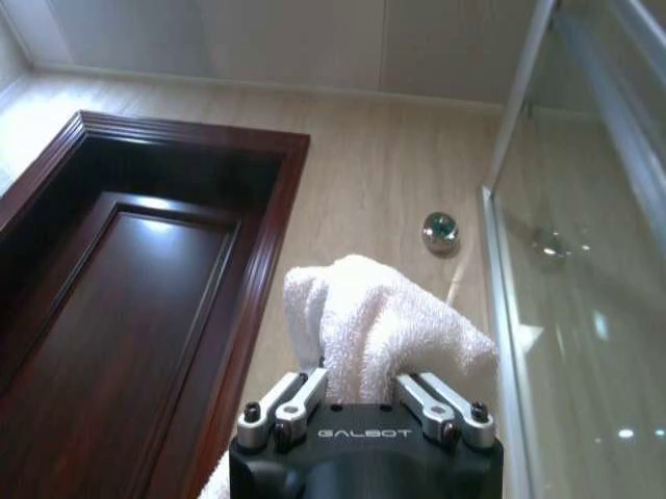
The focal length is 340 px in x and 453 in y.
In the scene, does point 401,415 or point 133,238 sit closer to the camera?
point 401,415

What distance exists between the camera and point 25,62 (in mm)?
1368

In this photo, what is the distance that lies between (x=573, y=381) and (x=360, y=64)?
932 millimetres

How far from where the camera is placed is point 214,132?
1.09 metres

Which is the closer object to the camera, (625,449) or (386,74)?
(625,449)

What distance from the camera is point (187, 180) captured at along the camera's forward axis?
113.3 cm

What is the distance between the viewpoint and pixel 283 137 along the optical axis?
1.08m

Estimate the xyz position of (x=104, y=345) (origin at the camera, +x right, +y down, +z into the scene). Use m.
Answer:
(-0.592, 0.177, 0.854)

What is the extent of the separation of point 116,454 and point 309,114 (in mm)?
901

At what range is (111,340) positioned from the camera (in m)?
0.86

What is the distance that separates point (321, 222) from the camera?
91.7 centimetres

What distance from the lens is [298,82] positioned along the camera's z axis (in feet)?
4.02

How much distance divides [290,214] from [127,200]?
2.000 ft

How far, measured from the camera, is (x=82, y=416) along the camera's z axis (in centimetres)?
76.4

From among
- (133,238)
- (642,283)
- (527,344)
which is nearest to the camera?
(642,283)

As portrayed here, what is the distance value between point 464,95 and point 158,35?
1.10m

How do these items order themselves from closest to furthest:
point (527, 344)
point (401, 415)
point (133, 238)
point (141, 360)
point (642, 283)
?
point (401, 415) → point (642, 283) → point (527, 344) → point (141, 360) → point (133, 238)

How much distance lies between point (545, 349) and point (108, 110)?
57.20 inches

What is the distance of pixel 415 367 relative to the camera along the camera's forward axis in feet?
0.58

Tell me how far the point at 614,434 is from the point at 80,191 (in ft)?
4.68

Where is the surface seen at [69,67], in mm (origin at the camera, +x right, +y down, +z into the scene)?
(-1089, -568, 1366)

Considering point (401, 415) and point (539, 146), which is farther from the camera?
point (539, 146)

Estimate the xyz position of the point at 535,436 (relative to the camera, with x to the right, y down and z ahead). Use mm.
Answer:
(342, 236, 576)
